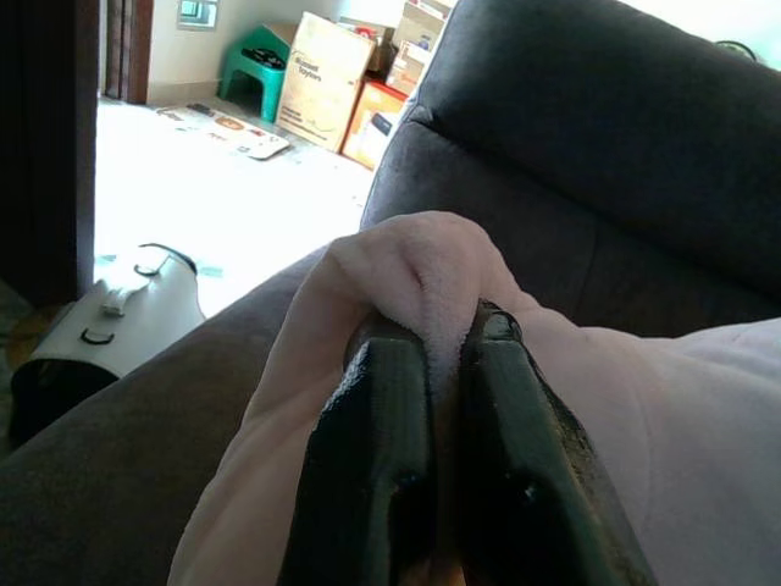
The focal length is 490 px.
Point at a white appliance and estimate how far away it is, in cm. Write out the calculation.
Position in the image: (111, 321)
Edge pixels: (11, 391), (195, 266)
Span in pixels = sqrt((195 - 11)^2 + (391 - 266)^2) = 222 px
Real span: about 39.3 cm
Depth = focal length * real span / span in pixels = 490 * 39.3 / 222 = 86.7 cm
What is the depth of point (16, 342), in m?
0.85
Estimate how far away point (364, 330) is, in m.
0.08
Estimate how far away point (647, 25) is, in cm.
51.5
